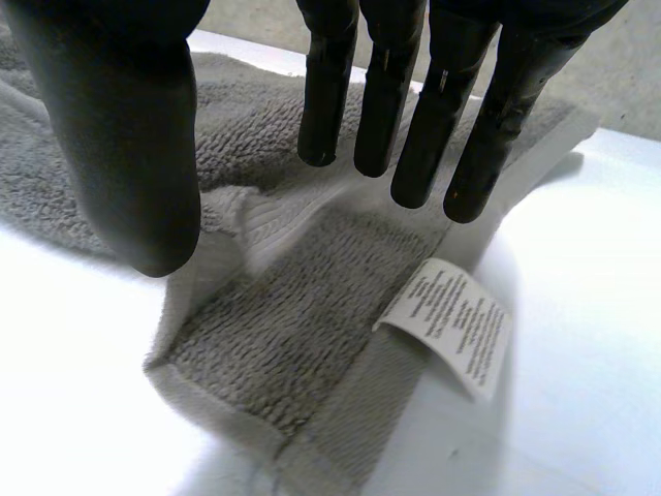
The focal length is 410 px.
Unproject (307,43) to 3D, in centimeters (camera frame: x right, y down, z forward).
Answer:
(-3.1, -31.8, 64.3)

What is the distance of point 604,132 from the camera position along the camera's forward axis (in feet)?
1.62

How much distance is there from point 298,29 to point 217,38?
0.14m

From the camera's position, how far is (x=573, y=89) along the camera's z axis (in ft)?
1.71

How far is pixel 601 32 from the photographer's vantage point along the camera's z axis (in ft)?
1.58

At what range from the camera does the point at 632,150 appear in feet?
1.45

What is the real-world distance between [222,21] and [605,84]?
0.59 m

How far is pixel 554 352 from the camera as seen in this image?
0.18 meters

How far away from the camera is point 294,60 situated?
59.3 cm

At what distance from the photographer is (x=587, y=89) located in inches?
20.23

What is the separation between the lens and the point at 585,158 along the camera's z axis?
390 millimetres

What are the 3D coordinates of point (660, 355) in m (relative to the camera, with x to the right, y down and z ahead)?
(0.157, 0.052, 0.190)

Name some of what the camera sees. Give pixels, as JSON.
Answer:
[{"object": "white label", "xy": [446, 323]}]
